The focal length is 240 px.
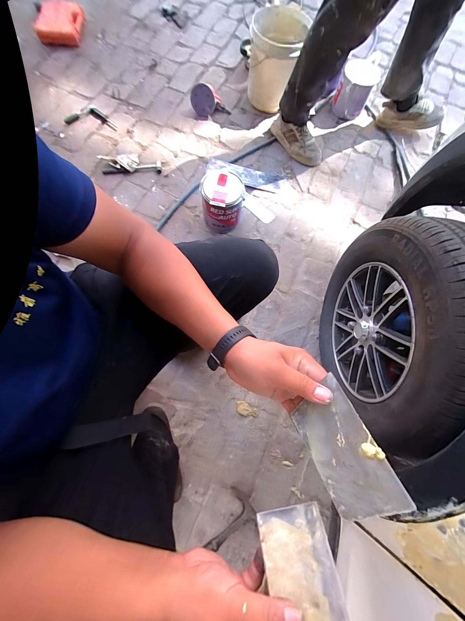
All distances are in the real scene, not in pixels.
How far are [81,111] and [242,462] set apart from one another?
1.636 meters

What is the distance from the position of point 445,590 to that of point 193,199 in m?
1.166

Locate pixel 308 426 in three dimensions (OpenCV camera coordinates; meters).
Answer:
(0.090, 0.138, 0.286)

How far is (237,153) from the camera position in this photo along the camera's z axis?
113.8 centimetres

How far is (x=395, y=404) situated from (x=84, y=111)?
164.6 centimetres

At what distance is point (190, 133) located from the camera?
1.134m

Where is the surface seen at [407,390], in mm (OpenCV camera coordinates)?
(334, 153, 458)

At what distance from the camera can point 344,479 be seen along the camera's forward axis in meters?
0.251

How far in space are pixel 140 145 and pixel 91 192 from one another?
3.359ft

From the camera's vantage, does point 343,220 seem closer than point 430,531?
No

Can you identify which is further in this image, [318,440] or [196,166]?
[196,166]

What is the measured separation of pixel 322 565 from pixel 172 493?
1.185 feet

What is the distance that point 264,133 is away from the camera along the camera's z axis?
3.839 feet

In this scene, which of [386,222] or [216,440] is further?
[216,440]

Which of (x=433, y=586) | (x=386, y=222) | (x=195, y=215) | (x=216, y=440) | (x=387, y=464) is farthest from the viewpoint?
(x=195, y=215)

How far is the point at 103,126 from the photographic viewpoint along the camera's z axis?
1.112 m

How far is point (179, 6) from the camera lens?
145.4 cm

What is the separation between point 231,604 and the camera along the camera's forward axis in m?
0.232

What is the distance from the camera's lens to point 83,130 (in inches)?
43.57

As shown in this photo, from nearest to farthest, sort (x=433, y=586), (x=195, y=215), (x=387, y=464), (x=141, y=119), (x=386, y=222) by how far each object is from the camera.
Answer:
(x=387, y=464) → (x=433, y=586) → (x=386, y=222) → (x=195, y=215) → (x=141, y=119)

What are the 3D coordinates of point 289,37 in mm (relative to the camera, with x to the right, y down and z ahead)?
(267, -1278, 1124)

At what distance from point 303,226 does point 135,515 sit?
1060 millimetres

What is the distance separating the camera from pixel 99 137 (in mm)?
1095
